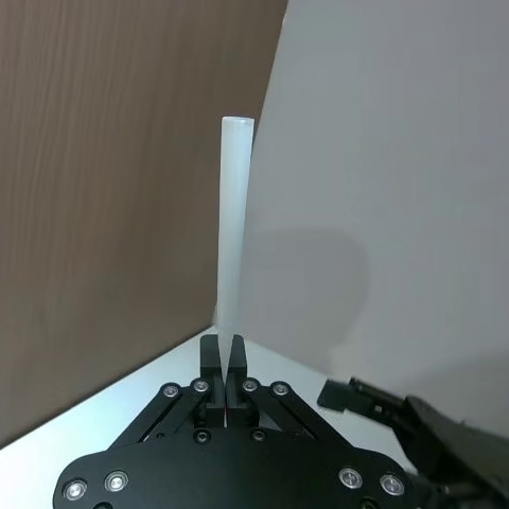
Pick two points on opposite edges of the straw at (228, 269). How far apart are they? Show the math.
True span: about 9.6 cm
Opposite edges: (221, 379), (238, 117)
Span in pixels = sqrt((238 - 221)^2 + (379 - 117)^2) = 263 px
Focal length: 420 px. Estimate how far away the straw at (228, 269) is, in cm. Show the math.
Distance = focal length * true span / span in pixels = 420 * 9.6 / 263 = 15.3 cm
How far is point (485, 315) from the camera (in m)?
0.613
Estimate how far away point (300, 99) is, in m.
0.691
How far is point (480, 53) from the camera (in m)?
0.549
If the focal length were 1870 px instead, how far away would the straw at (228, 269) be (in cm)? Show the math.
Distance = focal length * true span / span in pixels = 1870 * 9.6 / 263 = 68.3 cm
